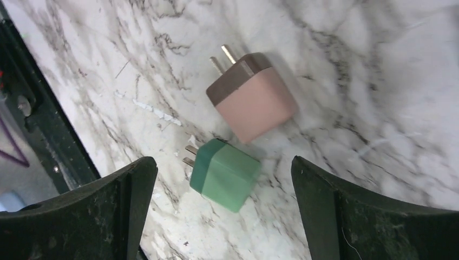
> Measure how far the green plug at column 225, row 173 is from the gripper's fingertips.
2.2 cm
